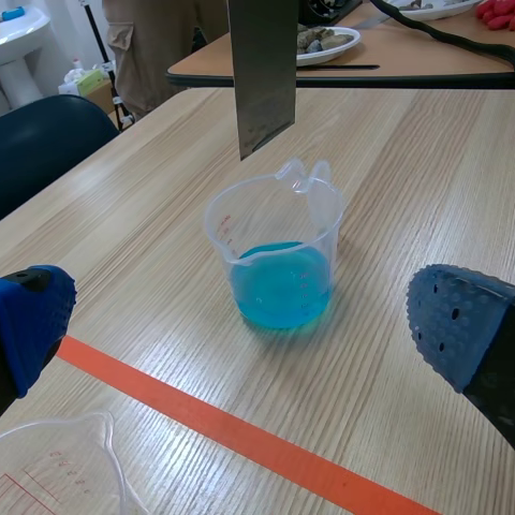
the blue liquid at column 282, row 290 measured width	2.6 inches
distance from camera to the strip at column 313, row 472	9.3 inches
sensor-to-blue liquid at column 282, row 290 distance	10.9 inches
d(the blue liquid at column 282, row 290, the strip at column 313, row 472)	4.3 inches
